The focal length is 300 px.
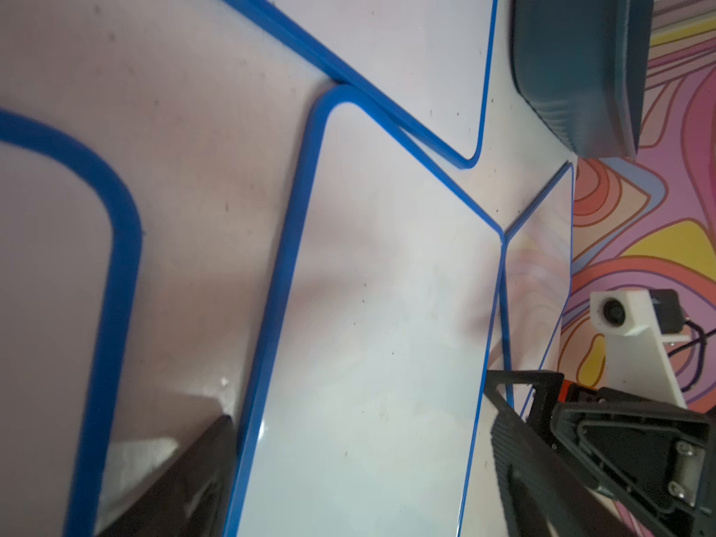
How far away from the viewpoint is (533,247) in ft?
1.13

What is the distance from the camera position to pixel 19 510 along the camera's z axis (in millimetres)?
67

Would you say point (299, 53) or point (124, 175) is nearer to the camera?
point (124, 175)

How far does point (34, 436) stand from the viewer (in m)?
0.07

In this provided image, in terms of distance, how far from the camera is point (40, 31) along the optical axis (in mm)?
61

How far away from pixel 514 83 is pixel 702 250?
427 mm

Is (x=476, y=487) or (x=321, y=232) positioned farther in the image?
(x=476, y=487)

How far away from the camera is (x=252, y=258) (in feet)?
0.33

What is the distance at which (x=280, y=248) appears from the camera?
10.8cm

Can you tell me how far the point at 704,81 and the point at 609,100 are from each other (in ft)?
1.31

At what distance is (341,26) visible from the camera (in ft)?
0.37

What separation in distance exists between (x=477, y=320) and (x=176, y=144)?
23.1 cm

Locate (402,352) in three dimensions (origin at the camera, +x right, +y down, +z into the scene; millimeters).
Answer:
(25, 44, 168)

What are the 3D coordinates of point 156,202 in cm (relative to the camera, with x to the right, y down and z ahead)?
(-5.4, -1.7, 7.9)

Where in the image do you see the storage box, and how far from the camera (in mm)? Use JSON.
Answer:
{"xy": [575, 70], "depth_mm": 219}

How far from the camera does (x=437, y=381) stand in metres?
0.20

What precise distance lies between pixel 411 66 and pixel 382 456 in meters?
0.19

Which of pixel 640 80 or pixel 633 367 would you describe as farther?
pixel 640 80
